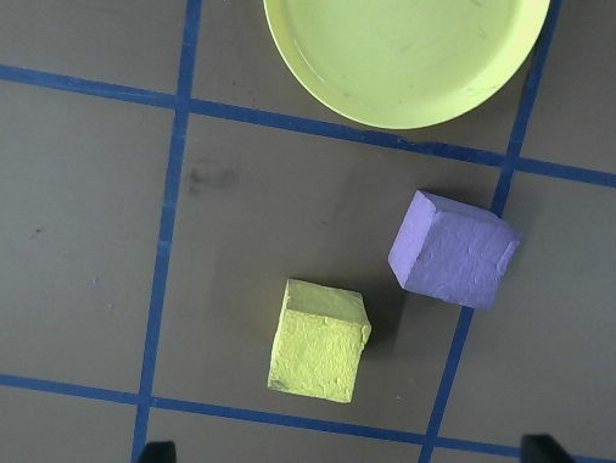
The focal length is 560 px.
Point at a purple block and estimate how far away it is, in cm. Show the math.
Pixel: (452, 250)
Edge pixels: (397, 234), (506, 270)
Apparent size = √((506 − 397)² + (270 − 234)²) = 115 px
True size ≈ 7.9 cm
Distance from the camera = focal length × true size ÷ apparent size = 560 × 7.9 ÷ 115 = 38.5 cm
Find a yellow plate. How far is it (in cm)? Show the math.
Pixel: (398, 37)
Edge pixels: (274, 38), (535, 38)
Apparent size = 535 − 274 = 261 px
True size ≈ 16.9 cm
Distance from the camera = focal length × true size ÷ apparent size = 560 × 16.9 ÷ 261 = 36.3 cm
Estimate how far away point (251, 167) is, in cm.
40.2
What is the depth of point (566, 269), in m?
0.429
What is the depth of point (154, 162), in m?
0.400
